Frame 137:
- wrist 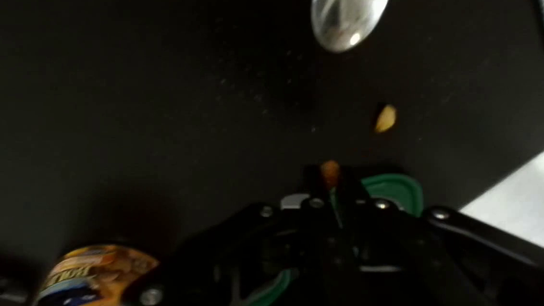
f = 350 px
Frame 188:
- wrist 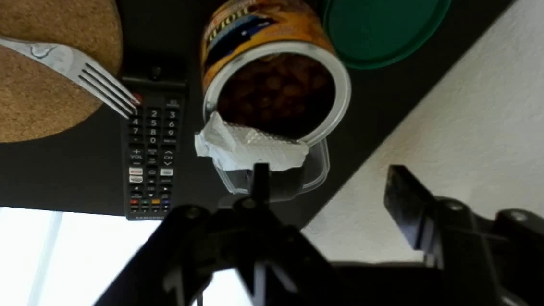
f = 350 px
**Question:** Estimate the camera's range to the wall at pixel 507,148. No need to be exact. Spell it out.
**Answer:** Twenty-six centimetres

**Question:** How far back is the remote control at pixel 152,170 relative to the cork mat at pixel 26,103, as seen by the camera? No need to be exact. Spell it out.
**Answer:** Five centimetres

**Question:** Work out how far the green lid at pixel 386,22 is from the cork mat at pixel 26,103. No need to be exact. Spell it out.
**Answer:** Twenty-five centimetres

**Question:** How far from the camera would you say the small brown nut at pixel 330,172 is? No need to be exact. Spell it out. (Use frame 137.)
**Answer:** Seventeen centimetres

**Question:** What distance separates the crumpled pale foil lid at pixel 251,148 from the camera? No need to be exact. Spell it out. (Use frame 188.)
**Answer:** Twenty-one centimetres

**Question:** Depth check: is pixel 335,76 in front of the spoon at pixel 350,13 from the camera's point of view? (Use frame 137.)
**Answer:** No

